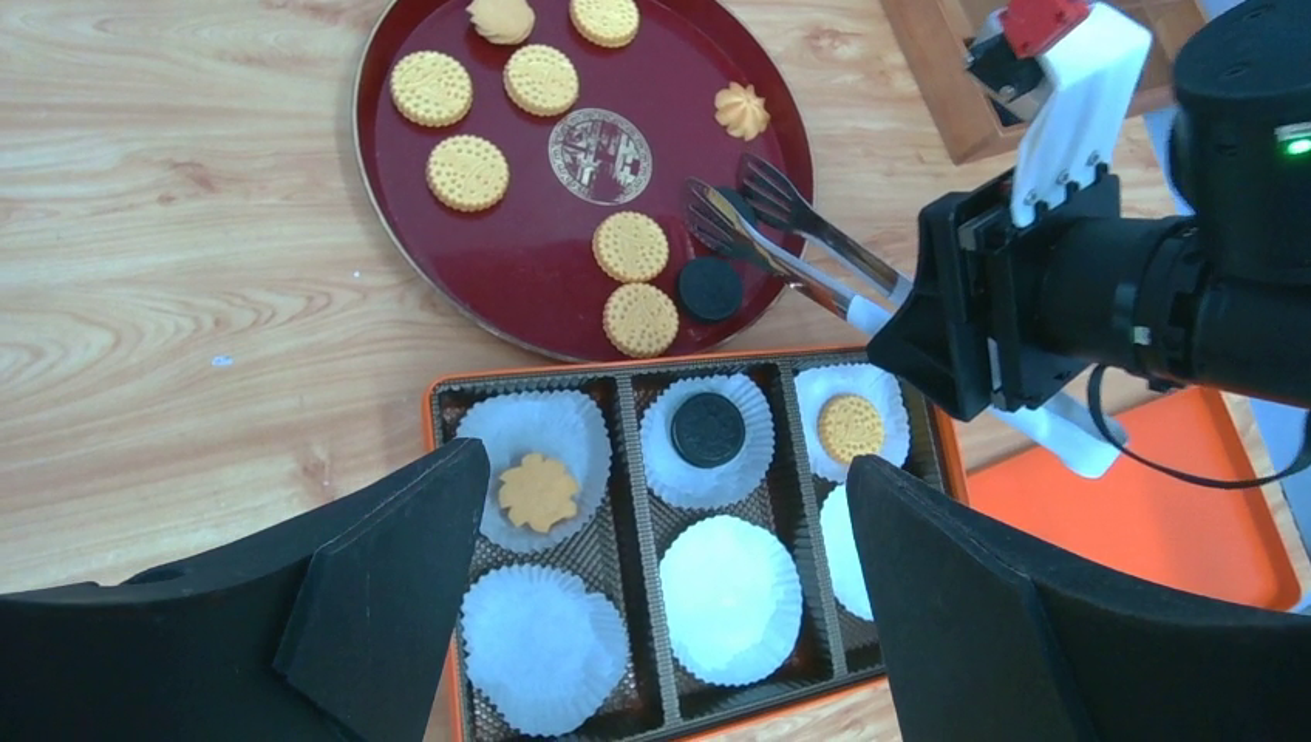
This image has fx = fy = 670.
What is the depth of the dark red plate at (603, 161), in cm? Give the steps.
Physical size ≈ 29.7 cm
Edges: (365, 180), (812, 180)
Size in pixels = 812 - 365 = 447 px
Depth = focal length * physical size / size in pixels = 670 * 29.7 / 447 = 44.5 cm
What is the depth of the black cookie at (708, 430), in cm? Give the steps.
Physical size ≈ 4.6 cm
Edges: (708, 393), (708, 467)
Size in pixels = 467 - 393 = 74 px
Depth = focal length * physical size / size in pixels = 670 * 4.6 / 74 = 41.6 cm
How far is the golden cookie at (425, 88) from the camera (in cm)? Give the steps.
Physical size ≈ 4.8 cm
Edges: (390, 88), (472, 88)
Size in pixels = 472 - 390 = 82 px
Depth = focal length * physical size / size in pixels = 670 * 4.8 / 82 = 39.2 cm
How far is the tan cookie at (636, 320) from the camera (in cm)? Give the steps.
Physical size ≈ 4.7 cm
Edges: (603, 320), (677, 320)
Size in pixels = 677 - 603 = 74 px
Depth = focal length * physical size / size in pixels = 670 * 4.7 / 74 = 42.6 cm
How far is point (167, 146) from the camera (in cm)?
36.2
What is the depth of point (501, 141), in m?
0.425
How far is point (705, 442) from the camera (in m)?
0.414
